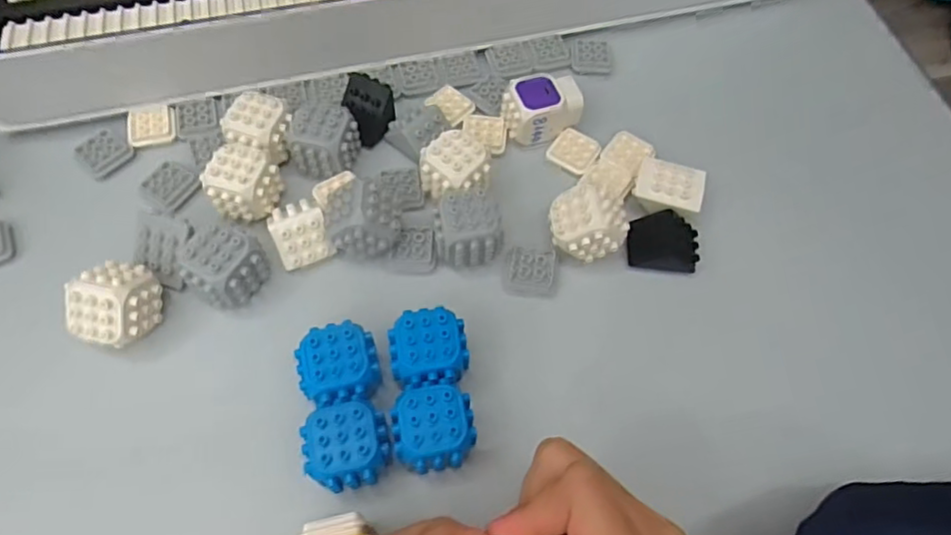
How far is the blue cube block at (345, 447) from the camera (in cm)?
28.3
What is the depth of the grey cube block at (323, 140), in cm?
36.1
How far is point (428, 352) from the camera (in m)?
0.287
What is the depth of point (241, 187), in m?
0.329
